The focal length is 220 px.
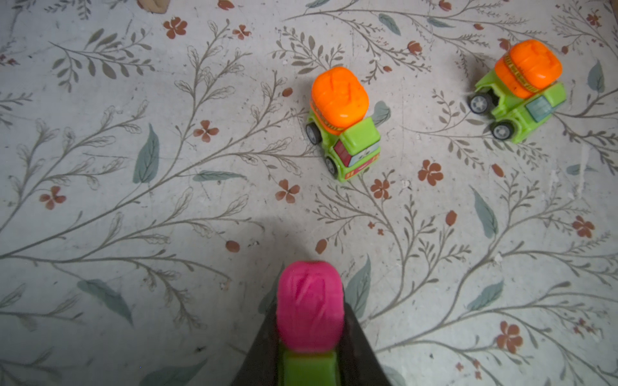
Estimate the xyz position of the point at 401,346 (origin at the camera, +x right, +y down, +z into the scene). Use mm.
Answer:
(49, 77, 116)

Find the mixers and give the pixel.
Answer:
[341, 123]

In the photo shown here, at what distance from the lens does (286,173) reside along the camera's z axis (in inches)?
5.25

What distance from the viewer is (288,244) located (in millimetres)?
123

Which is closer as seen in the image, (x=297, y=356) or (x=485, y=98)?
(x=297, y=356)

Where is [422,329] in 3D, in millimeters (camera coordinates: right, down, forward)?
(62, 70, 118)

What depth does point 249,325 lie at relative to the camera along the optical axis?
0.368 ft

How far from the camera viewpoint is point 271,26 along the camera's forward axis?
158mm

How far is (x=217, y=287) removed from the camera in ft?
0.378

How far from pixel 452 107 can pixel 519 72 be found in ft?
0.117

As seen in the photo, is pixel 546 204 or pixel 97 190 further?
pixel 546 204

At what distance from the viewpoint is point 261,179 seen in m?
0.131

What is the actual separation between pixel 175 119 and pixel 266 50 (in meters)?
0.076

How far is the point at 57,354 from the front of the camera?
10.3 cm

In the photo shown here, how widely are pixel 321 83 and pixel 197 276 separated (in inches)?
4.50

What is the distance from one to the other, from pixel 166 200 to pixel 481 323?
0.621 feet

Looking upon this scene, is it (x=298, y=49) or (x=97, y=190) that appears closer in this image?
(x=97, y=190)

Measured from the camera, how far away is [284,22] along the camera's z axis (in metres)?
0.160
